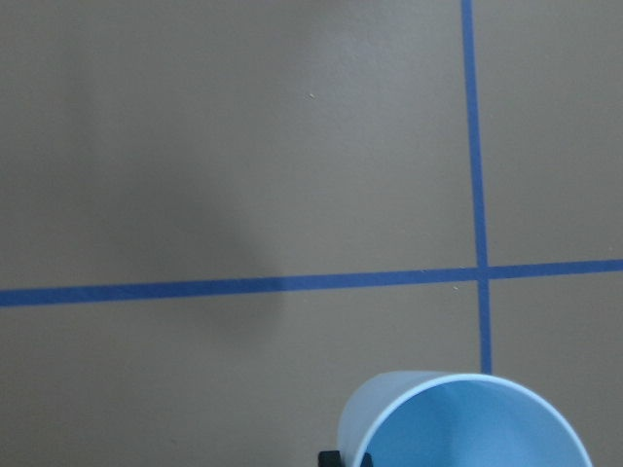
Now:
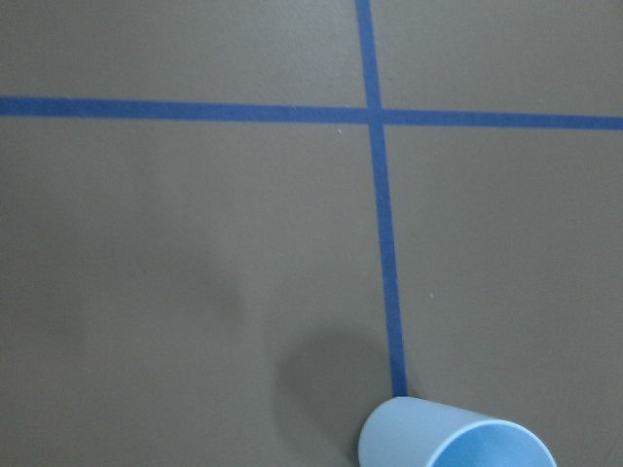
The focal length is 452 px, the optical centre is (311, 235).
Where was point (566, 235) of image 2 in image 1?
out of view
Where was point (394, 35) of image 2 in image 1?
[499, 204]
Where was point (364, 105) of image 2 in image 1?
[475, 265]
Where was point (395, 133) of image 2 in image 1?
[497, 285]
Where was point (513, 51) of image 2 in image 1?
[591, 207]
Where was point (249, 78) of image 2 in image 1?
[389, 250]
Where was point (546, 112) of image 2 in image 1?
[616, 257]
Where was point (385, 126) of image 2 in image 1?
[490, 281]
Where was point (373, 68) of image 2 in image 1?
[482, 233]
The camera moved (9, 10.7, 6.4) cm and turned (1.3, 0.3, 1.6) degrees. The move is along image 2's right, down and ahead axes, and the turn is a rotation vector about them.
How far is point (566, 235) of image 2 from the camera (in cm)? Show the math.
In image 1: out of view, so can't triangulate
Depth ≈ 31.6 cm
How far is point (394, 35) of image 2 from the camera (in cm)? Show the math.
In image 1: (499, 204)
Lens distortion: small
With the camera's turn undone = (499, 204) rotated by (-1.3, -0.3, -1.6) degrees = (495, 209)
Disparity in y = 209 − 35 = 174 px
Pixels from centre = 209 − 235 = -26 px
Depth = (focal length × move down − pixels from centre × move ahead) / disparity = (452 × 10.7 − (-26) × 6.4) / 174 = (4836.4 − (-166.4)) / 174 = 5002.8 / 174 = 28.8 cm
